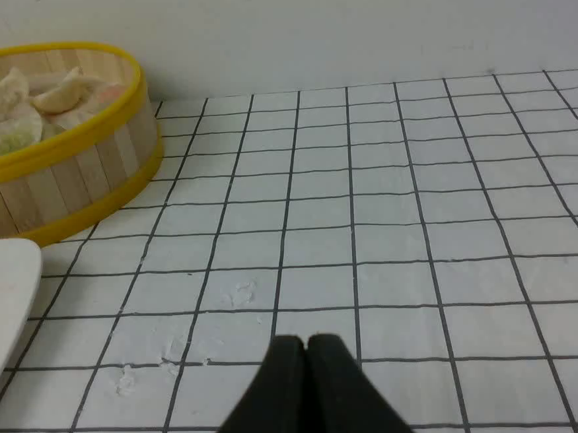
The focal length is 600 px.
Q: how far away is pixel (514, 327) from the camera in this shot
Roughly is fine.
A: approx. 31 cm
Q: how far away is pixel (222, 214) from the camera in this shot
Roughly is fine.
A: approx. 44 cm
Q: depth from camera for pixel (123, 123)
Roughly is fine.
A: approx. 45 cm
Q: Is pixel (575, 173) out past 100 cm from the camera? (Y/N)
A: N
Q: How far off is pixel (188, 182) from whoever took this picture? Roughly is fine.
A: approx. 48 cm
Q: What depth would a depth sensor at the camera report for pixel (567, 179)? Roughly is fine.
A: approx. 42 cm
